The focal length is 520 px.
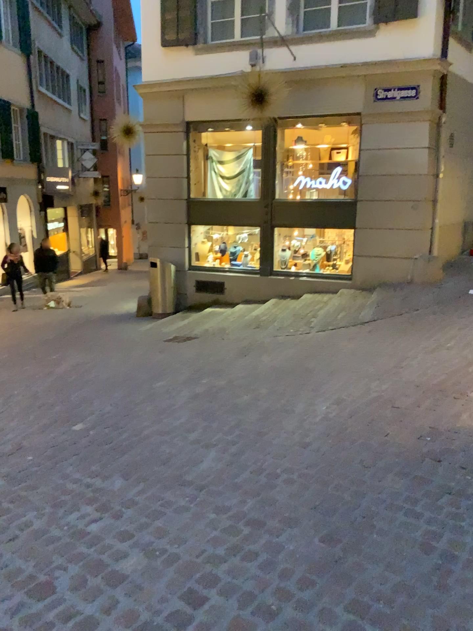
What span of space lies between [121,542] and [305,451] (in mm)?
1275

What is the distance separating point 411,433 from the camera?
10.9ft

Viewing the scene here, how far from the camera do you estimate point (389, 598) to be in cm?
191

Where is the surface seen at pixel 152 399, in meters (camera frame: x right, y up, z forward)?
(-0.68, -0.75, 4.32)

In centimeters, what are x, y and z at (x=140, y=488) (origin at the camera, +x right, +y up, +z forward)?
(-51, -96, 280)

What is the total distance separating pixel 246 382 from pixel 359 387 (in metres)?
0.99

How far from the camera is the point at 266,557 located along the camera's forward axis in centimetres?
216

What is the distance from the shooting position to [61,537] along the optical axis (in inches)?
92.6

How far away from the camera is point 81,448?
3357 millimetres

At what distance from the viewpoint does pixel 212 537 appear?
7.58ft

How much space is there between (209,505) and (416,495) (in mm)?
1036

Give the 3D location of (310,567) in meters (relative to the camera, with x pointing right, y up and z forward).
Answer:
(0.30, -1.04, 2.09)

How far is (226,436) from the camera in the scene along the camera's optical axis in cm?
344

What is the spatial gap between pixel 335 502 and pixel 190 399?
190 cm

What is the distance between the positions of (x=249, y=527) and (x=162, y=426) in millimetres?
1428

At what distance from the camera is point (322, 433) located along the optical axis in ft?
11.1

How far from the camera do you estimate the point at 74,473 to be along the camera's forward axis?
3002 millimetres
